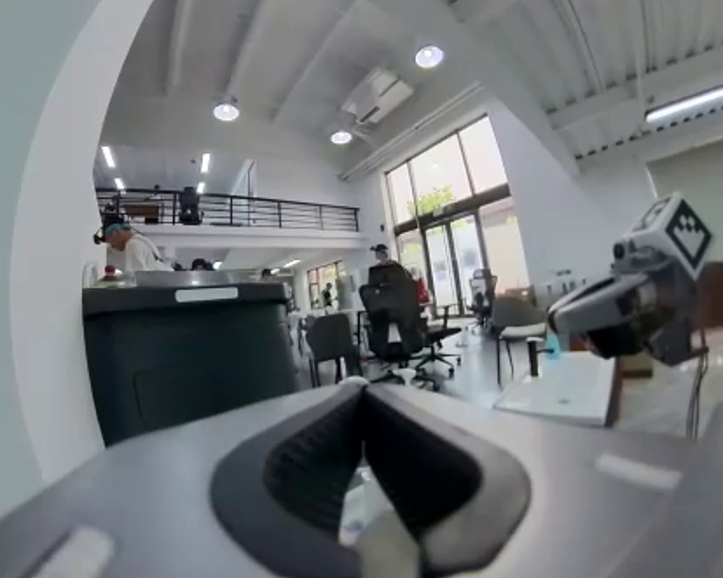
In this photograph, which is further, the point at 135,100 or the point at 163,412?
the point at 135,100

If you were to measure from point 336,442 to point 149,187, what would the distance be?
22.590ft

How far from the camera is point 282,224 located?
20.304 feet

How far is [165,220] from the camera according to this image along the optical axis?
4811mm

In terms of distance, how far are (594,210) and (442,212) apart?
323.8cm

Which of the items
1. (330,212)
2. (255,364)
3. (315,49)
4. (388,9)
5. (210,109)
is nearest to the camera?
(255,364)

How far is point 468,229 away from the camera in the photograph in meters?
5.460

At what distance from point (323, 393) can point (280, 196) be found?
6.789 m

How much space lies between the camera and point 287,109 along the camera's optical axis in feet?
16.678

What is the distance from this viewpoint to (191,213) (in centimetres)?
514.1

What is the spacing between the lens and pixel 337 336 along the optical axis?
7.909 ft

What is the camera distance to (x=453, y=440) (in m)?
0.070

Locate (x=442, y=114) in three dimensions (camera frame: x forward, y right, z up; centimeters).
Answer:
(487.9, 182.9, 380.6)

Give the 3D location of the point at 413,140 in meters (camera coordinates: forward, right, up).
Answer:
(5.829, 1.312, 3.675)

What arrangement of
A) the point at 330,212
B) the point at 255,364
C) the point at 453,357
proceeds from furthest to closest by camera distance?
the point at 330,212 > the point at 453,357 > the point at 255,364

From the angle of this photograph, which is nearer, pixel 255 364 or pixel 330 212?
pixel 255 364

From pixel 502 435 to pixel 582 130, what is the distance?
14.341 ft

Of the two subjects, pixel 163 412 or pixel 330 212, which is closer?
pixel 163 412

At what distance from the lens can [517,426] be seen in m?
0.070

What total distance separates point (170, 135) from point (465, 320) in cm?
736.5

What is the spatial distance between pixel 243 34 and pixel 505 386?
20.221 ft

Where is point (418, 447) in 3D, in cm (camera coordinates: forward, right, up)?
(8.2, 1.9, -5.3)

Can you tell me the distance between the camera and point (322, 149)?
660.2 cm
